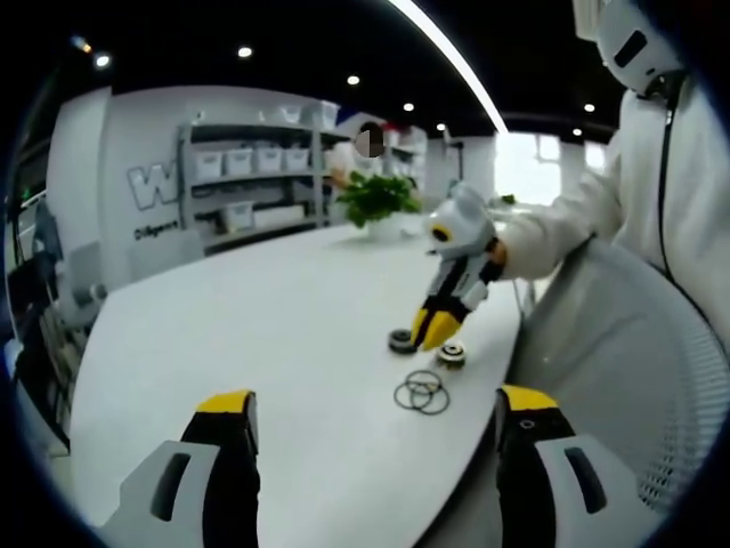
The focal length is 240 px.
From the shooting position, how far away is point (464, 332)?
0.363 m

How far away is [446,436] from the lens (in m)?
0.192

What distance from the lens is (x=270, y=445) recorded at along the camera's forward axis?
180mm

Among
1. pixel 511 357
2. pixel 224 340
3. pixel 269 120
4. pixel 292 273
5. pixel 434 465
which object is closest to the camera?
pixel 434 465

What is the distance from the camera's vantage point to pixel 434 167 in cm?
493.7

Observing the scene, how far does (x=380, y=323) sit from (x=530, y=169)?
209.91 inches

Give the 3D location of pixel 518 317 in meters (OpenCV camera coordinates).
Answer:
(0.274, 0.072, 0.392)

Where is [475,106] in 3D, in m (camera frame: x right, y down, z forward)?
(2.088, -3.506, 3.679)

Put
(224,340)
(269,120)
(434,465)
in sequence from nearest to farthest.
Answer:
(434,465)
(224,340)
(269,120)

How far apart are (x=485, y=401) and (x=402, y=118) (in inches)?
202.96

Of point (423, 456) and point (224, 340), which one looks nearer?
point (423, 456)

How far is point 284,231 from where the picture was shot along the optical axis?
9.572ft

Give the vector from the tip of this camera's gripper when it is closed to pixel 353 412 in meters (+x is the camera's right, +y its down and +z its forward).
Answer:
(-0.024, 0.082, 0.113)

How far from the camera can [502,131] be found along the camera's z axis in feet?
13.081

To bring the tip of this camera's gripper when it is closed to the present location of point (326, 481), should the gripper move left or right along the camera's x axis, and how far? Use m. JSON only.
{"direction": "left", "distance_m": 0.042}

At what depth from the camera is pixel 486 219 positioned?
0.261 m

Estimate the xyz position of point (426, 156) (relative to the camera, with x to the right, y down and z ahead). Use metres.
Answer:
(1.240, -2.822, 4.992)

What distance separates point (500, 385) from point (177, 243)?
1407 mm

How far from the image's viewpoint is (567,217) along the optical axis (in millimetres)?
266

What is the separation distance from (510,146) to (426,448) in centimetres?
569.5

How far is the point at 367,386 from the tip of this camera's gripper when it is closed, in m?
0.167

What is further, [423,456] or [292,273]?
[292,273]

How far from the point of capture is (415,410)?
22.9cm

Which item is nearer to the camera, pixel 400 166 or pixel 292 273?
pixel 292 273

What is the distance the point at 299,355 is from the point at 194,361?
0.177m

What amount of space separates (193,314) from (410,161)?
457.8 centimetres

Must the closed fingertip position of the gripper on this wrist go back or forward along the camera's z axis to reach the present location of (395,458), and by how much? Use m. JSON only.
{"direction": "forward", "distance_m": 0.059}
